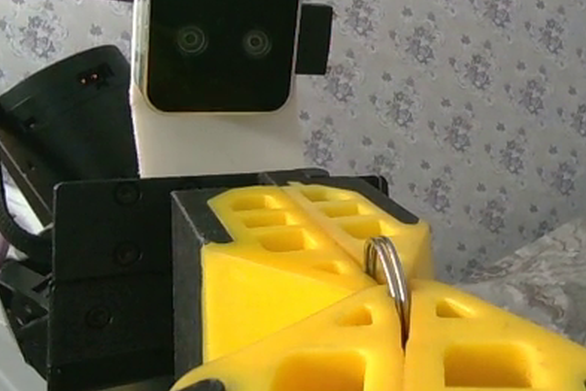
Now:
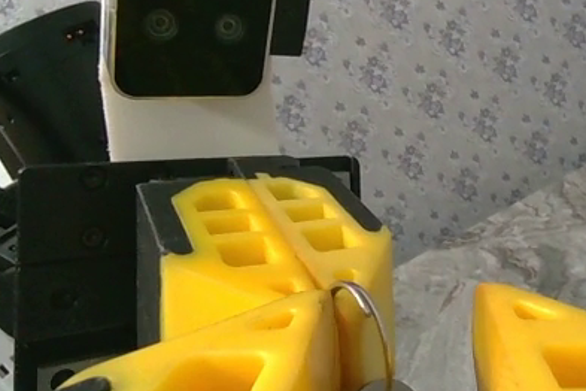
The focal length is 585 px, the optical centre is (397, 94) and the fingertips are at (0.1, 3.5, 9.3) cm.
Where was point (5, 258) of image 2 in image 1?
[42, 307]
